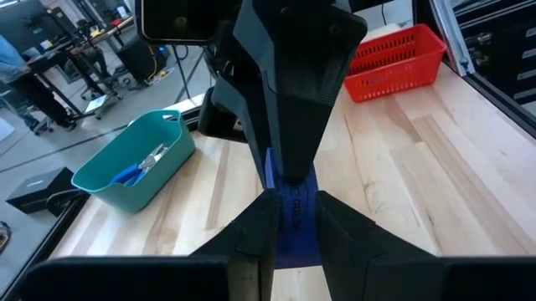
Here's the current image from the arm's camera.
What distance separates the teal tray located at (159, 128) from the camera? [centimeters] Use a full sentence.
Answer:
In this image, the depth of the teal tray located at (159, 128) is roughly 58.2 centimeters.
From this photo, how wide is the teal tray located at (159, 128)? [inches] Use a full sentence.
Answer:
From the image, the width of the teal tray located at (159, 128) is estimated at 7.3 inches.
